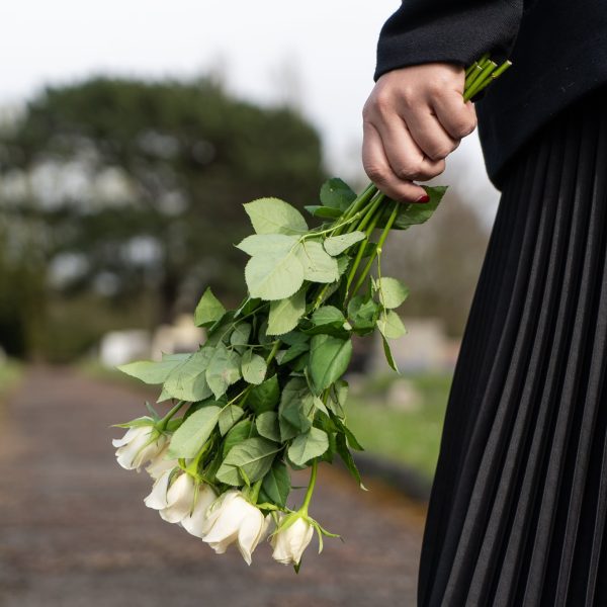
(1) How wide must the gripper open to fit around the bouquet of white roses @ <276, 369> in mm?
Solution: 138
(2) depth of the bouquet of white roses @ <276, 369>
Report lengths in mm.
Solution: 993
